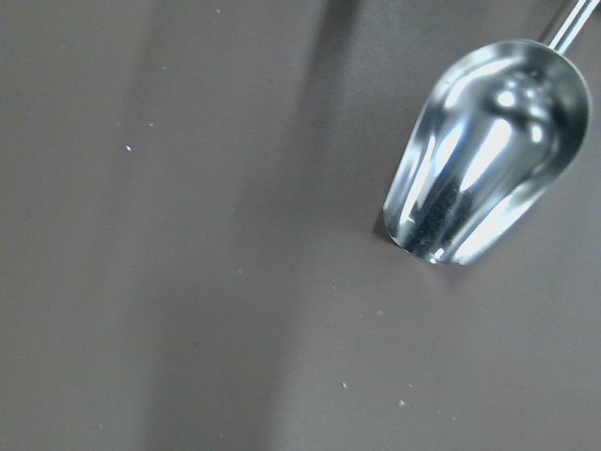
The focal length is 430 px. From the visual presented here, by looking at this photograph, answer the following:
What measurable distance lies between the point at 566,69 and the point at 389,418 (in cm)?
24.8

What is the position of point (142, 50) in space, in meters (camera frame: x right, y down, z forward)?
(-0.115, -0.126, 0.314)

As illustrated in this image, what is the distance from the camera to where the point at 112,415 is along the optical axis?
29.9cm

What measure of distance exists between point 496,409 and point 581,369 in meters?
0.07

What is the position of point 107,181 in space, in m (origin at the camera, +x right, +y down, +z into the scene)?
(-0.138, -0.030, 0.308)

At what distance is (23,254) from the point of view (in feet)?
1.00

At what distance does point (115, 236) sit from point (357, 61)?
211mm

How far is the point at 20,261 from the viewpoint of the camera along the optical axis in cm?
30.6

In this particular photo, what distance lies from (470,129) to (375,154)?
6.4cm

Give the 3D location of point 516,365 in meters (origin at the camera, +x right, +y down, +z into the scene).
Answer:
(0.146, 0.096, 0.296)

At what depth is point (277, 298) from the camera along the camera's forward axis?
30.2 centimetres

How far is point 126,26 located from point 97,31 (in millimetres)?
22

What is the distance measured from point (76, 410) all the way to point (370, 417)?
202mm

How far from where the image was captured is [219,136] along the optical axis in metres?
0.31

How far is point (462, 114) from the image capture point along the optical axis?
27.9cm

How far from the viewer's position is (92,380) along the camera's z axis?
0.985ft

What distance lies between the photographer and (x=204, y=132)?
310 mm

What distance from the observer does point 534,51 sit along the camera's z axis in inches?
10.34
